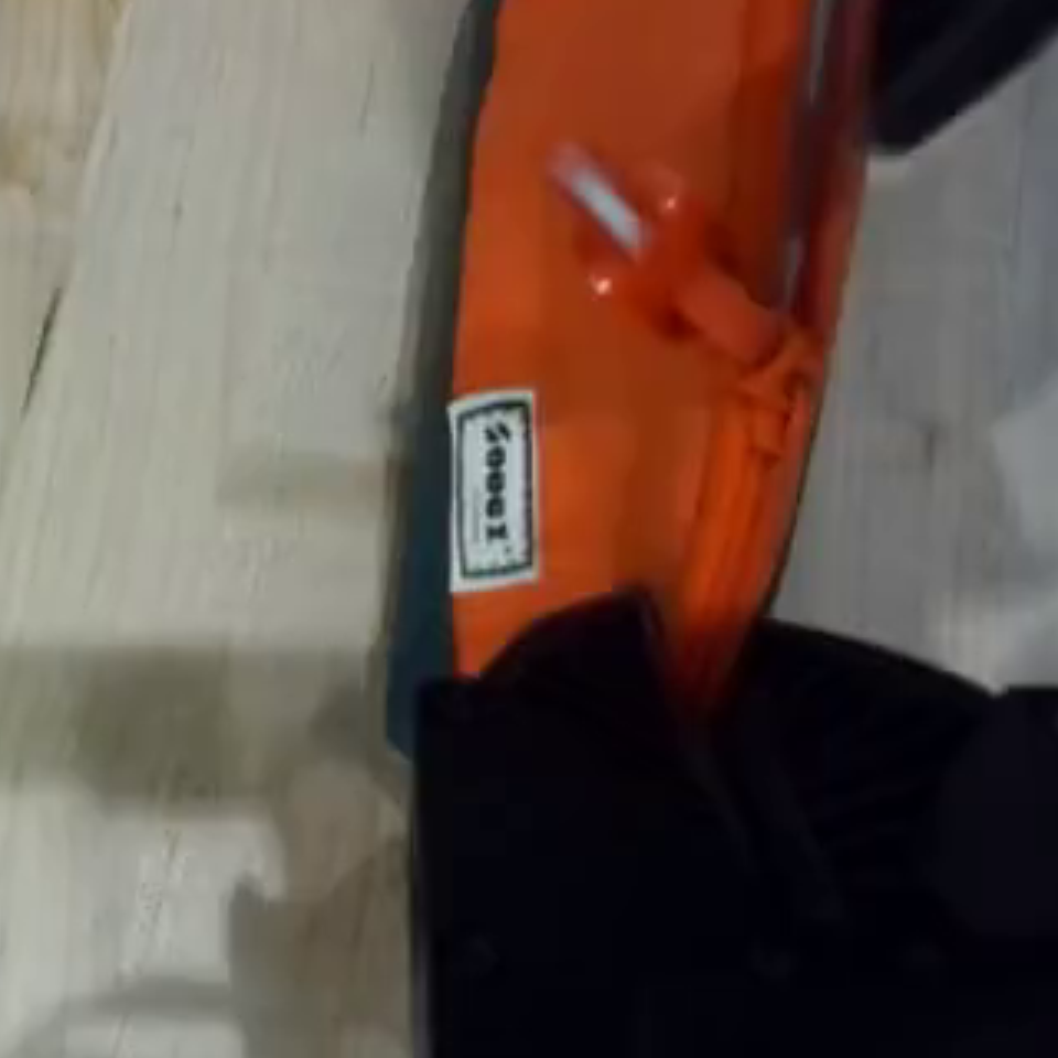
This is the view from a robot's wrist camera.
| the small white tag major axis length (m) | 0.03 |
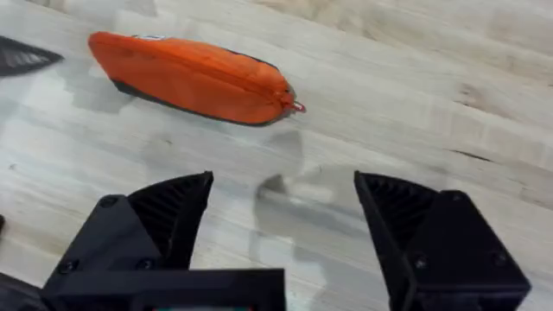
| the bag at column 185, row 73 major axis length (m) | 0.26 |
